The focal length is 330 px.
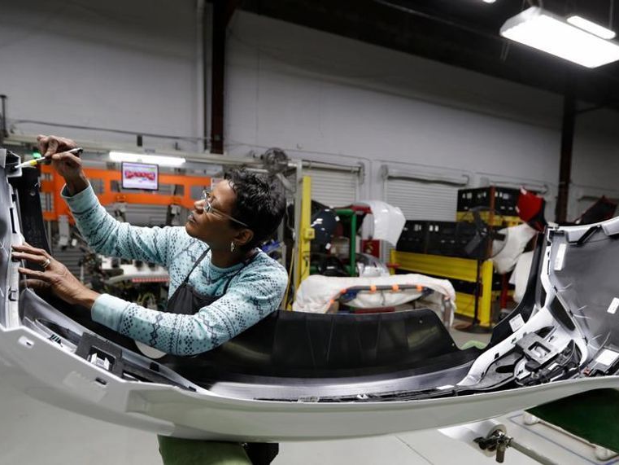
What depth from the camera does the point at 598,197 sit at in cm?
868

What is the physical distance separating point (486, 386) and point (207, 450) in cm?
123

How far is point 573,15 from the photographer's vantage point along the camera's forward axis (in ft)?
12.1

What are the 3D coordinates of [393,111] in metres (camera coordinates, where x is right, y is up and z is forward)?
(1.49, 2.18, 6.07)

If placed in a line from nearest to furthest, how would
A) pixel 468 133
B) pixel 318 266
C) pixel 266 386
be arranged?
pixel 266 386, pixel 318 266, pixel 468 133

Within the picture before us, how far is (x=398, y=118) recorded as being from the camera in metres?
6.12

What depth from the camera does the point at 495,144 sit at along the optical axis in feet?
23.7

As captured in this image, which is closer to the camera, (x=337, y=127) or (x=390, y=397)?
(x=390, y=397)

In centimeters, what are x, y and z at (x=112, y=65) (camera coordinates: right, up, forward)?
(-252, 213, 413)

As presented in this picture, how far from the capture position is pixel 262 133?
201 inches

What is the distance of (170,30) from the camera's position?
4431 millimetres

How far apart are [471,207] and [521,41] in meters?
2.18

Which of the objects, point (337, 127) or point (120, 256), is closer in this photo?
point (120, 256)

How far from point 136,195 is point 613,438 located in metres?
3.86

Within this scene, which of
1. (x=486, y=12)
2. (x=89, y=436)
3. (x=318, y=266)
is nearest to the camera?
(x=89, y=436)

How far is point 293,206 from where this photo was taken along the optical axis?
398cm

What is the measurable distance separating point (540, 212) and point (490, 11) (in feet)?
10.7

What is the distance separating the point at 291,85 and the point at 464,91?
12.0 ft

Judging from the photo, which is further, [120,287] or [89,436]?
[120,287]

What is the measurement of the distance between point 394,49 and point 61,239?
19.3 feet

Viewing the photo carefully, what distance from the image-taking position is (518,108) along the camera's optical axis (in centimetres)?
742

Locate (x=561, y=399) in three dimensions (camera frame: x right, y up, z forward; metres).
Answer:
(1.08, -0.72, 1.49)

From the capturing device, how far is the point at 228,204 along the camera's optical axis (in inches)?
41.8
